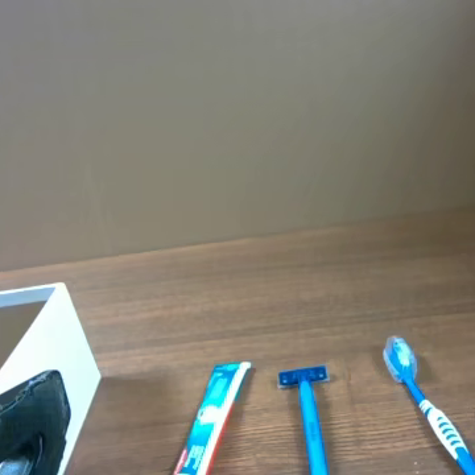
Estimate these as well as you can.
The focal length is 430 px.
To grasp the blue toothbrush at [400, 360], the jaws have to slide right.
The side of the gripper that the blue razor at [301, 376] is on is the right.
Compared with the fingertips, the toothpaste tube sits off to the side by 1.9 inches left.
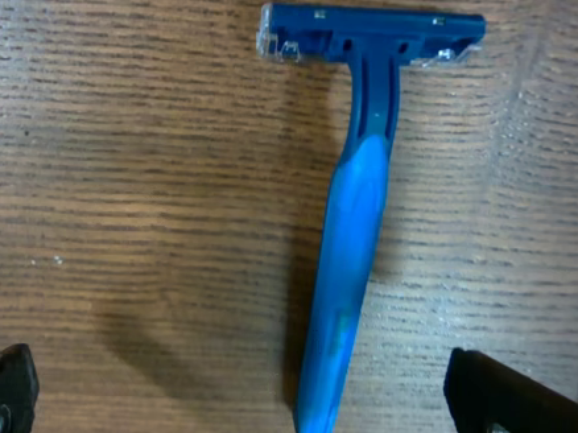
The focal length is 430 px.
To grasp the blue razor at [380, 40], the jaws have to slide right.
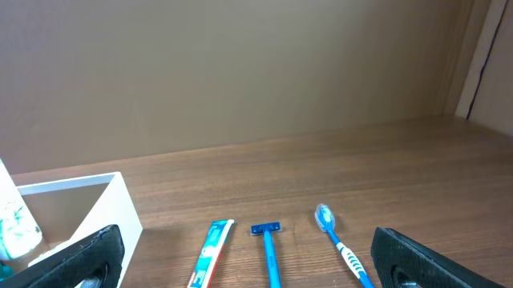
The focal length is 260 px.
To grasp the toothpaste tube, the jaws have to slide left.
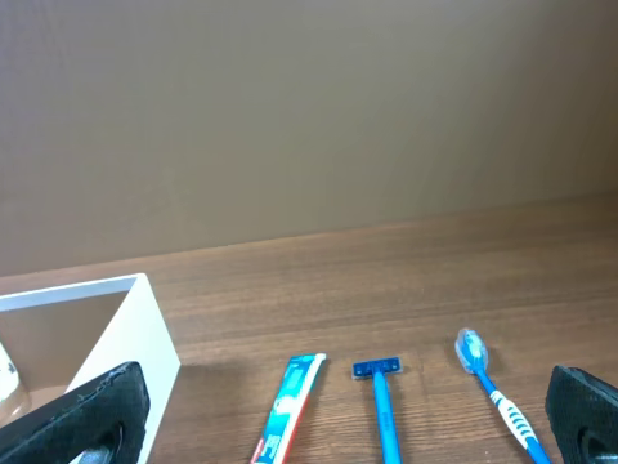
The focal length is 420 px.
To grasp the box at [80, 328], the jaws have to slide left.
